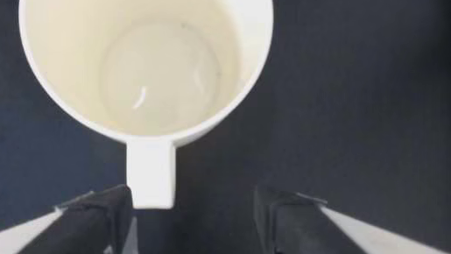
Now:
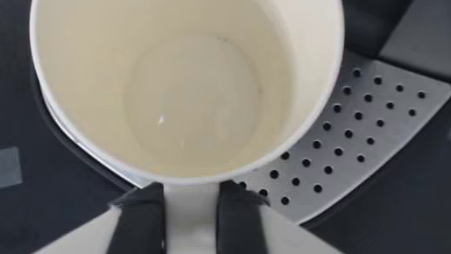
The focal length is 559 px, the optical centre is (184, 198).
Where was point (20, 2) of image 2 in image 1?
out of view
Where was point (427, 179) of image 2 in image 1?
out of view
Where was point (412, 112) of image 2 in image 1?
out of view
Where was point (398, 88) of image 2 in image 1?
out of view
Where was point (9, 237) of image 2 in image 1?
out of view
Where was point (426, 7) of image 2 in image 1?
out of view
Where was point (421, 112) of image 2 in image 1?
out of view
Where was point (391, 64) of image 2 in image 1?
out of view
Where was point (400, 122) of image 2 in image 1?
out of view
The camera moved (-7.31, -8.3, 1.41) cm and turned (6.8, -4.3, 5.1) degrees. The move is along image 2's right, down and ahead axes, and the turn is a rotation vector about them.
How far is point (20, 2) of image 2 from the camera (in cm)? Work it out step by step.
In image 1: out of view, so can't triangulate
Depth by eye ≈ 28.6 cm
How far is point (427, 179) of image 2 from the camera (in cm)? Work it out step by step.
In image 1: out of view, so can't triangulate
Depth by eye ≈ 25.8 cm
